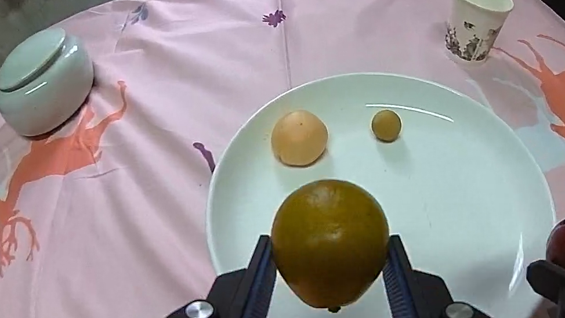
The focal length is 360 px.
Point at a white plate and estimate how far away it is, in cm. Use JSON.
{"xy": [473, 202], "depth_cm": 26.6}
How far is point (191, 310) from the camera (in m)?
0.077
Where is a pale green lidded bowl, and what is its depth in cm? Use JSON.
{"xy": [42, 86], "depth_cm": 28.9}
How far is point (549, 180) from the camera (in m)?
0.277
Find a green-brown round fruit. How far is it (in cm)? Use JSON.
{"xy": [329, 242], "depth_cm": 9.9}
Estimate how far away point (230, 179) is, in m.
0.255
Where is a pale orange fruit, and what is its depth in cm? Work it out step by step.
Pixel: (299, 137)
Endpoints: (277, 160), (319, 118)
Size in the image = √((319 − 277)² + (160 − 118)²) = 59 px
Real size ≈ 4.6 cm
Distance from the camera = focal length × real size ÷ size in the image = 360 × 4.6 ÷ 59 = 28.1 cm
